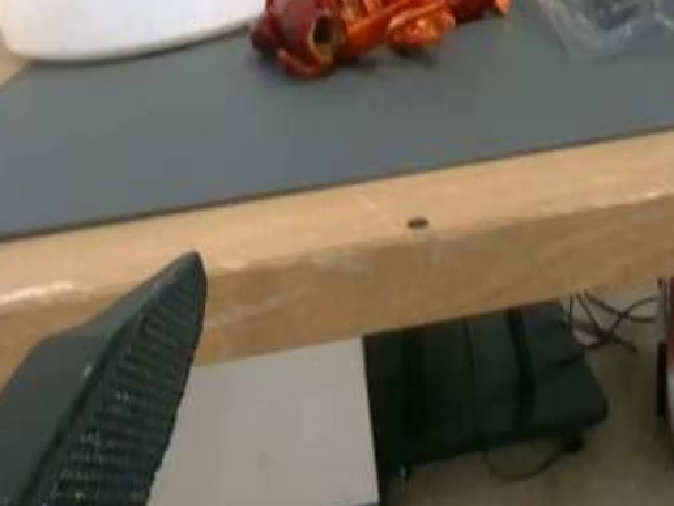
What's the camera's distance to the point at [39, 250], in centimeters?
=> Approximately 19.4 cm.
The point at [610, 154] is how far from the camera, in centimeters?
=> Approximately 18.8 cm.
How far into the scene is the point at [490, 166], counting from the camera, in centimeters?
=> Approximately 19.4 cm.
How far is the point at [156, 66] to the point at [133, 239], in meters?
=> Approximately 0.166 m.
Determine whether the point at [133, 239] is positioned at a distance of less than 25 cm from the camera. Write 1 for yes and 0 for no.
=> 1
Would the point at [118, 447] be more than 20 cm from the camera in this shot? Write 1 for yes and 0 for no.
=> 0
